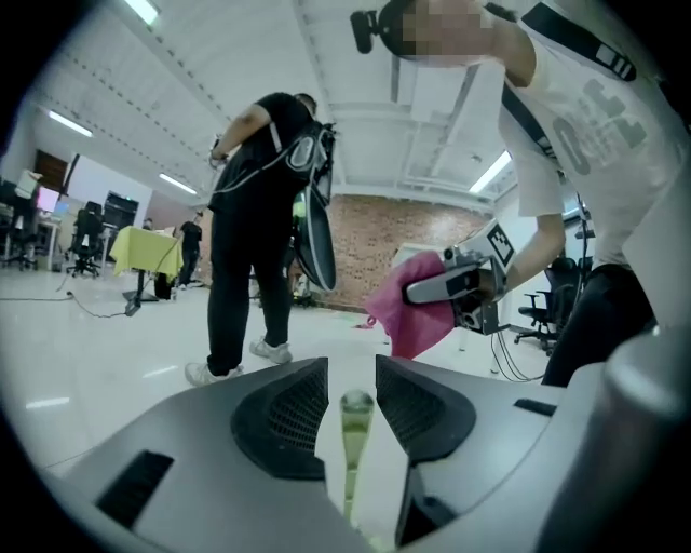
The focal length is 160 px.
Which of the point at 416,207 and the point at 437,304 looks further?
the point at 416,207

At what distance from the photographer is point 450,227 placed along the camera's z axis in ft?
10.113

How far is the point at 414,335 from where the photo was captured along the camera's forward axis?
188mm

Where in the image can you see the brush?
(354, 426)

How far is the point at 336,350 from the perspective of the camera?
114.9cm

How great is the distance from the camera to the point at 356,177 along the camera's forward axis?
3.383 meters

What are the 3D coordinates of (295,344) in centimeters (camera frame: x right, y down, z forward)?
(-42.9, 51.0, 116.2)

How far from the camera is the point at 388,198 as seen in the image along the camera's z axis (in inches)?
129.32

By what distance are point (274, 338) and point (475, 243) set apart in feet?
3.019

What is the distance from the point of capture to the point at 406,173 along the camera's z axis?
8.768 feet

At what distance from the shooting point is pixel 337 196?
3.413 m

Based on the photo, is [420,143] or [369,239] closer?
[420,143]

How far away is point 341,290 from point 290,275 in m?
1.022

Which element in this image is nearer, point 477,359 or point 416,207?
point 477,359

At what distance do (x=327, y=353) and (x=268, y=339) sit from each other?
0.443 m

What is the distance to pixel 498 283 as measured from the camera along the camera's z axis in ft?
0.536

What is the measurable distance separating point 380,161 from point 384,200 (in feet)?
2.653

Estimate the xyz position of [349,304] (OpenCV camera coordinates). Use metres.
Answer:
(-0.043, 0.527, 3.191)
